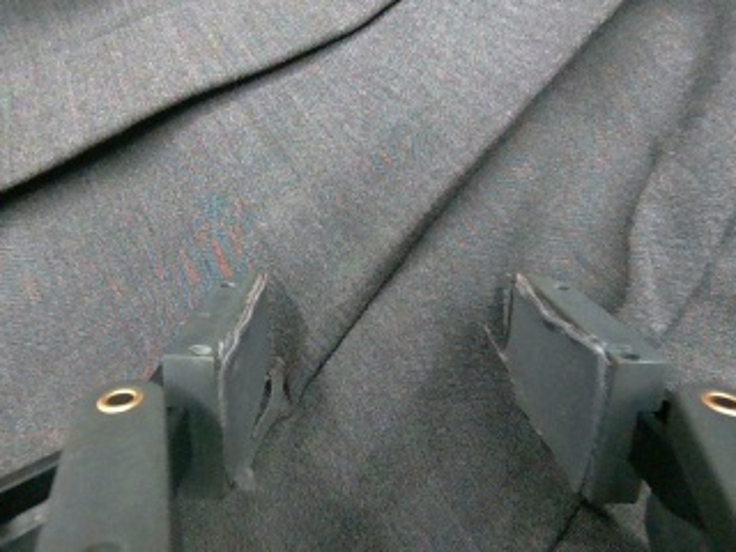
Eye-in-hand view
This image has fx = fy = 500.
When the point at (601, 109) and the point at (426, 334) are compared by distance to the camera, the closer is the point at (426, 334).
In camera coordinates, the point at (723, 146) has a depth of 12.2 cm.
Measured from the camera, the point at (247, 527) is 9.2 cm away.
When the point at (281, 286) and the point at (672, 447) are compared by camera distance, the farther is the point at (281, 286).
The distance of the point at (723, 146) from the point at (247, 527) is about 13.5 cm.
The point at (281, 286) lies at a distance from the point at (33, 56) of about 13.8 cm.
